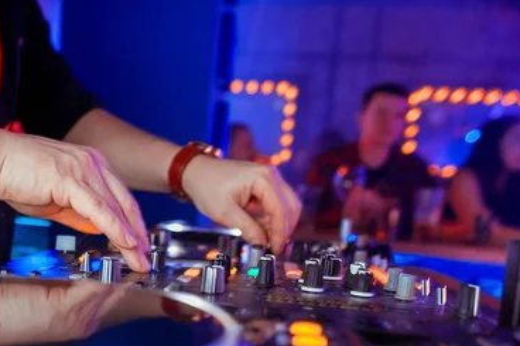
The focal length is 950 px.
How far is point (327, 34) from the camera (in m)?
2.970
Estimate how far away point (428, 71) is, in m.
2.922
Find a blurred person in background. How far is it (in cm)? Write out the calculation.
Pixel: (373, 167)
Edges: (356, 229), (396, 84)
Apparent span = sqrt((396 - 356)**2 + (229 - 84)**2) = 150 px
True span ~ 43.3 cm
Distance = focal length * true span / apparent span = 950 * 43.3 / 150 = 274.2 cm
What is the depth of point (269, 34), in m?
2.994
